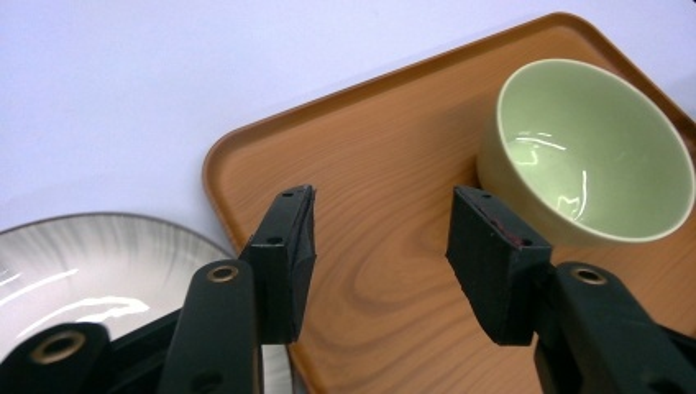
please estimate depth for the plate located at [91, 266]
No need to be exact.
Looks like 18 cm.
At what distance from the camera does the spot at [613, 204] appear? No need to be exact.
Maybe 23 cm.
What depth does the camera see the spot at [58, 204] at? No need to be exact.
Depth: 20 cm.
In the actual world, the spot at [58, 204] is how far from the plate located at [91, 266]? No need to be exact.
It comes to 5 cm.
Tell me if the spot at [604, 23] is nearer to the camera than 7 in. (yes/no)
no
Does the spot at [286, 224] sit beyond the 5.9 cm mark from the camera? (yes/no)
yes
